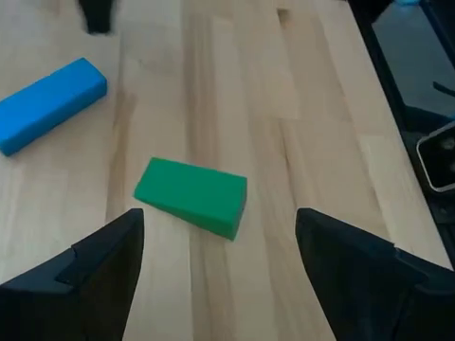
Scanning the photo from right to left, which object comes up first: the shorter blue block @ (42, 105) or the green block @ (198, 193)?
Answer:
The green block.
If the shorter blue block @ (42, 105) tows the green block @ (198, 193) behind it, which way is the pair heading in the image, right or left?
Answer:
Left.
